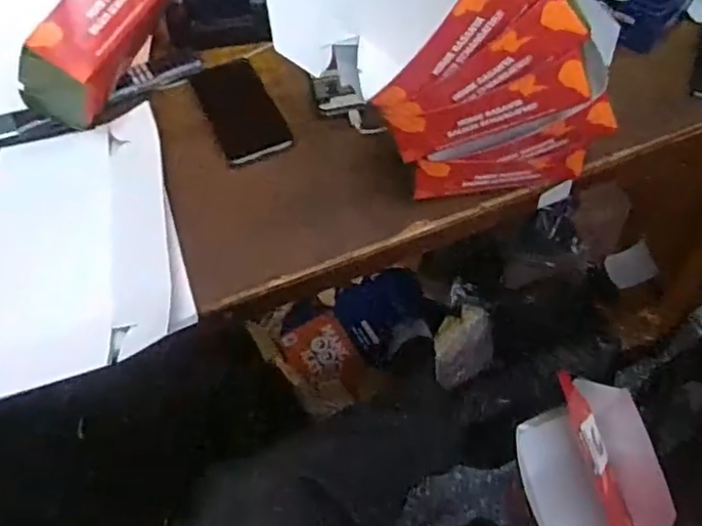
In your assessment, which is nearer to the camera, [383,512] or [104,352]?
[104,352]

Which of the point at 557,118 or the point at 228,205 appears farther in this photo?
the point at 228,205

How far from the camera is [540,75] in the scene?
0.482m

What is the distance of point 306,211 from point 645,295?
0.826 m

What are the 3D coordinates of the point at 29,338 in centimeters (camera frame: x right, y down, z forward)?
(-27.3, 6.2, 57.1)

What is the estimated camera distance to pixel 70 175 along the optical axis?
0.671 meters

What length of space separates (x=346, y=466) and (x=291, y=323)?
0.295 metres

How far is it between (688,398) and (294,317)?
754mm

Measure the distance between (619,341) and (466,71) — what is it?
0.969 m

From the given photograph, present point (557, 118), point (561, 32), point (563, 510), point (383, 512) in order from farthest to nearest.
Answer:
point (383, 512)
point (563, 510)
point (557, 118)
point (561, 32)

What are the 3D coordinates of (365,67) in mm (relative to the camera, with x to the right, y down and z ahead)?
(15, -194, 595)

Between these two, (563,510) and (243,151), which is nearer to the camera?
(243,151)

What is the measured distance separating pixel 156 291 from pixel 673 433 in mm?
1010

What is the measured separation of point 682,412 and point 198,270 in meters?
0.946

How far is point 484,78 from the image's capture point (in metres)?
0.484

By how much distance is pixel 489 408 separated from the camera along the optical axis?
1.167m

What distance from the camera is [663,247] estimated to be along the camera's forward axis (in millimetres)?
1088

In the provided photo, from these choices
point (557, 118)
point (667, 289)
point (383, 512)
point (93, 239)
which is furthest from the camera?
point (667, 289)

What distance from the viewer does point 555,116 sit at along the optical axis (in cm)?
51.8

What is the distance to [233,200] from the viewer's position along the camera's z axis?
66.5cm

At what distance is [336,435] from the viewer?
1.061 m

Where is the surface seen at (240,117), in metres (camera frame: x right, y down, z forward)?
(-0.122, -0.165, 0.700)

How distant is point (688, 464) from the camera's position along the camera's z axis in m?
1.103
